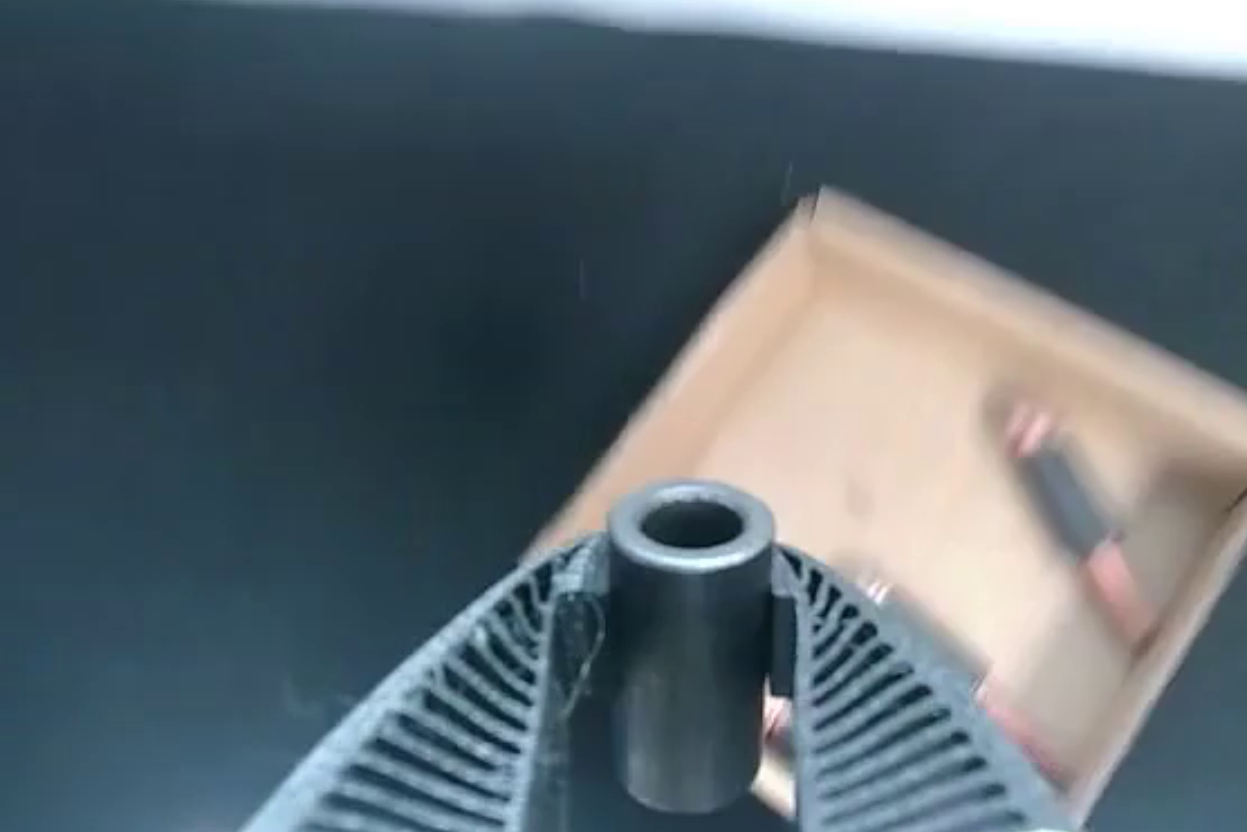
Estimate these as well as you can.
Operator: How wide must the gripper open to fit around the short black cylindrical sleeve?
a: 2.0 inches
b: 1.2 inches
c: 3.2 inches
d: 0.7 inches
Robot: d
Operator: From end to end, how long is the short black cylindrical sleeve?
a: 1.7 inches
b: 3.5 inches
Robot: a
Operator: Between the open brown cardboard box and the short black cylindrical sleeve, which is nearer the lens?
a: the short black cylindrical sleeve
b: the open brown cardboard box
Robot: a
